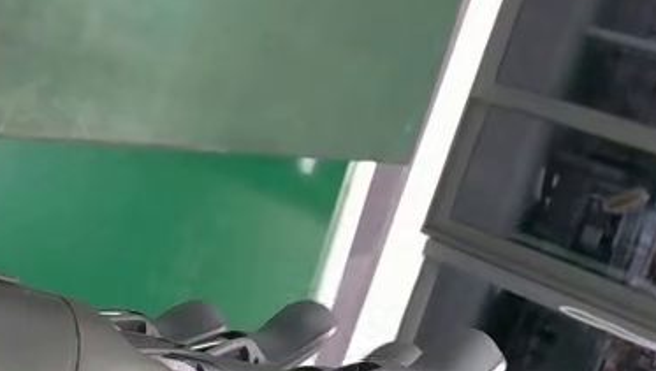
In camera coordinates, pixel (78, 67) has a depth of 15 in.
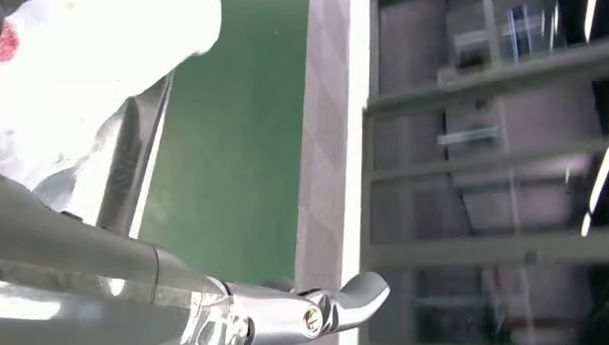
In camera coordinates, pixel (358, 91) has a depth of 118 in.
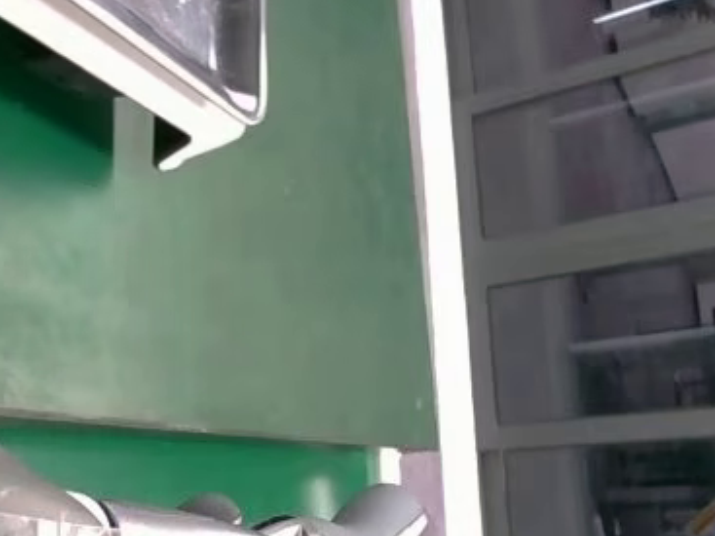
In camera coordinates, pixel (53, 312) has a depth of 14 in.
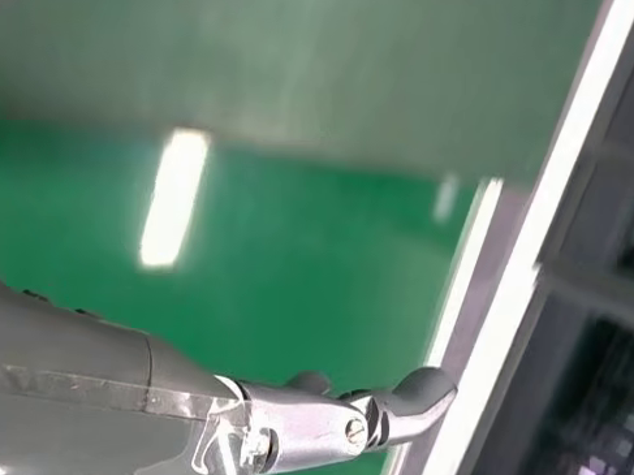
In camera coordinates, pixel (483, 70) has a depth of 19 in.
